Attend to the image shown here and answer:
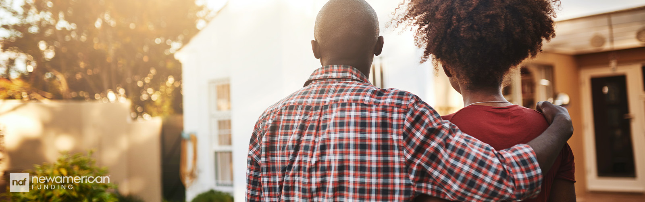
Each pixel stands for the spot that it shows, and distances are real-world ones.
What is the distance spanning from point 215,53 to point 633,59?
24.5ft

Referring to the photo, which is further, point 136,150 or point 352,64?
point 136,150

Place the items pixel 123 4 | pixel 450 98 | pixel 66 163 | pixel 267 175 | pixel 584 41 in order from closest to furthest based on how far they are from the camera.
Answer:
1. pixel 267 175
2. pixel 66 163
3. pixel 450 98
4. pixel 584 41
5. pixel 123 4

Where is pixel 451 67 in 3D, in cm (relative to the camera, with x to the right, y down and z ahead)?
(34, -9, 110)

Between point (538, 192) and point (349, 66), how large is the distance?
50 centimetres

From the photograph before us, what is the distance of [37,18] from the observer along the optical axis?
1195cm

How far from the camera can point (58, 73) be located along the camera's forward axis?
12.6 meters

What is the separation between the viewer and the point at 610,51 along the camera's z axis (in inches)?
301

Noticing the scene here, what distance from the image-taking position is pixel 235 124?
4922 mm

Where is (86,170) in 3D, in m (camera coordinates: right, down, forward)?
(-2.04, 0.60, 3.63)

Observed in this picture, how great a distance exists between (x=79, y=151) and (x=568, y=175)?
6.91 meters

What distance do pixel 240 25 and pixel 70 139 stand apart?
10.9ft

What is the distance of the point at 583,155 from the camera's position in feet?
23.5

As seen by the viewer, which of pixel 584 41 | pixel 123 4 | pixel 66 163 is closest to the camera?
pixel 66 163

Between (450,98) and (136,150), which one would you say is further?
(136,150)

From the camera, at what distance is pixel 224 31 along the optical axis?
7.38m

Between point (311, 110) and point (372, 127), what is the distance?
0.17 m

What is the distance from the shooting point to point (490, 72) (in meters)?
1.05

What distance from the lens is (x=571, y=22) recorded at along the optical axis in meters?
5.12

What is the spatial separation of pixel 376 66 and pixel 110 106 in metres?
4.76

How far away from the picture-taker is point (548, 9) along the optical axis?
44.6 inches

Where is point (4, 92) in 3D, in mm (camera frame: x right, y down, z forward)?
(-6443, -167, 8516)

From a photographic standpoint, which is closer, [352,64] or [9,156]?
[352,64]
